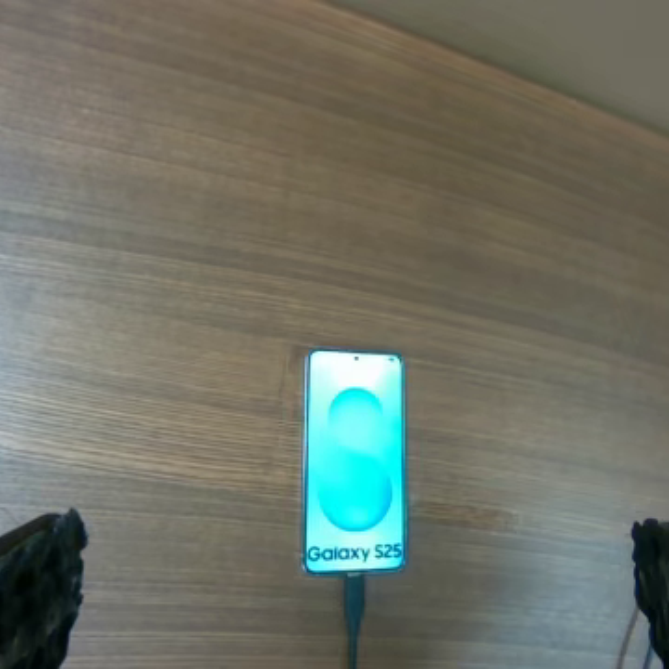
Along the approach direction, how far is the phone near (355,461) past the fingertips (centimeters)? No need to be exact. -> Looks like 26 cm.
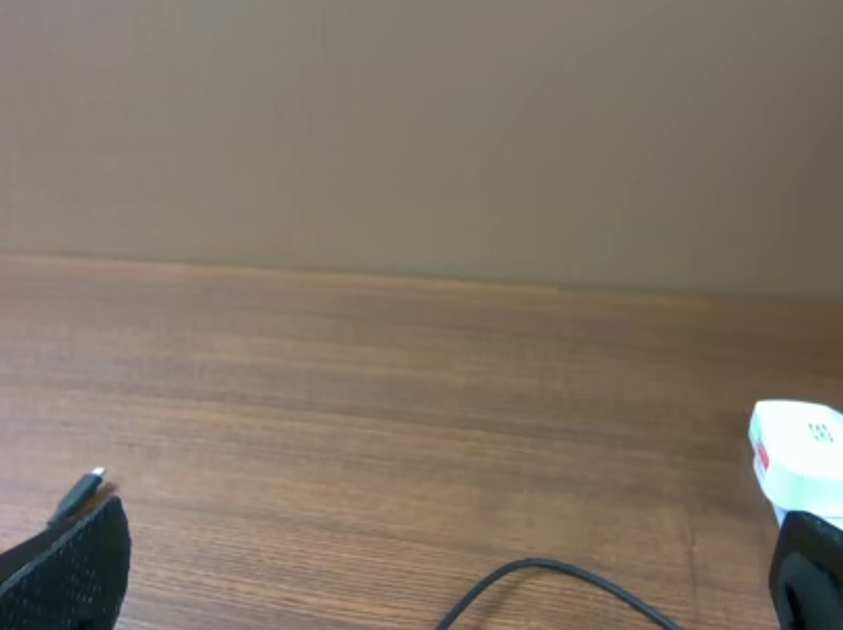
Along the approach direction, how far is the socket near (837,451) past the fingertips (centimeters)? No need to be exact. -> Looks like 18 cm.
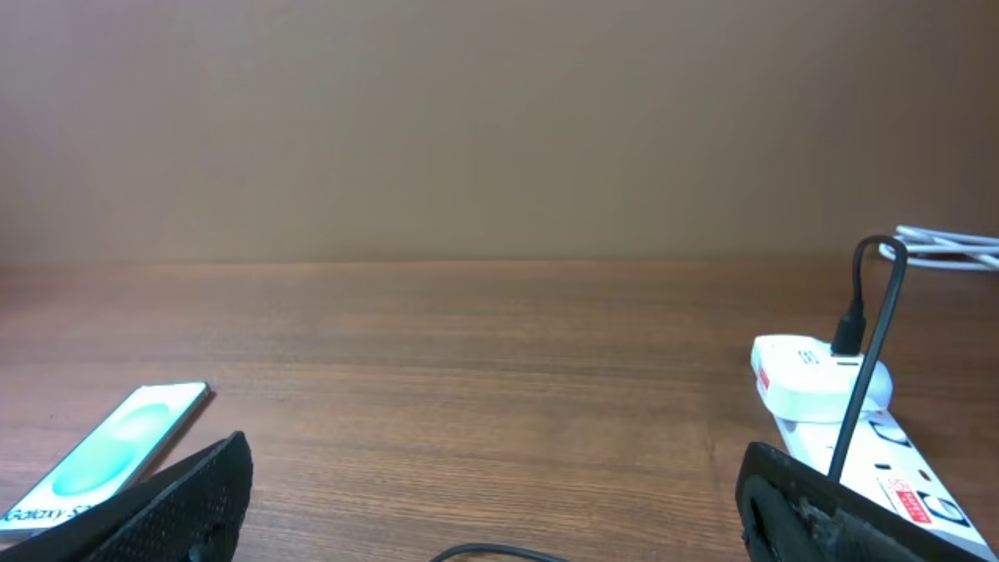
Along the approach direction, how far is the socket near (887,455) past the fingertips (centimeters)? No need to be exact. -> Looks like 15 cm.
